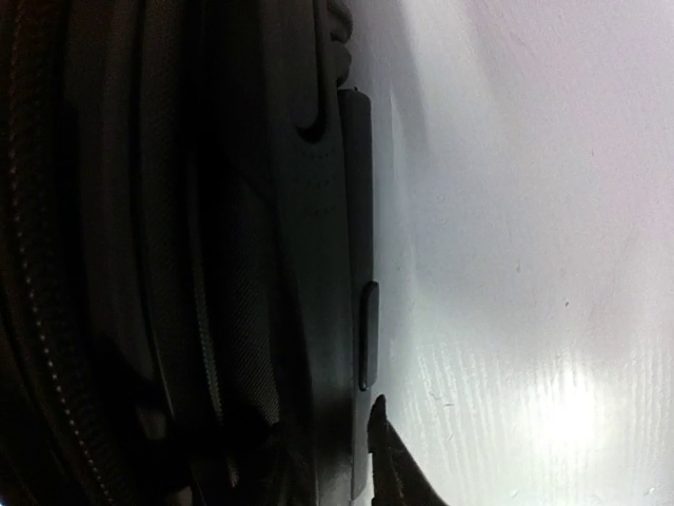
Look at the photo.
How much distance lies between pixel (355, 28) and pixel (501, 108), point to point?
[a] 14.0 centimetres
[b] 6.5 centimetres
-> b
If I'm looking through this camera, how far away is pixel (383, 333)?
[a] 14.4 centimetres
[b] 7.3 centimetres
-> a
Which one is more in the foreground, pixel (223, 20) or pixel (355, 28)?
[a] pixel (223, 20)
[b] pixel (355, 28)
-> a
Length of the straight line joining pixel (232, 154) and pixel (223, 20)?
[a] 1.7 centimetres
[b] 2.9 centimetres
[c] 1.0 centimetres
[d] 4.9 centimetres
-> b
How far is pixel (501, 108) from me, looking through this camera?
[a] 6.0 centimetres
[b] 10.1 centimetres
[c] 28.4 centimetres
[d] 16.9 centimetres
-> b
Need depth of pixel (480, 392) from the camera.
[a] 5.8 centimetres
[b] 12.3 centimetres
-> b
How far from the camera would you say pixel (538, 216) is?
[a] 19.0 centimetres
[b] 67.0 centimetres
[c] 10.1 centimetres
[d] 35.7 centimetres
-> c
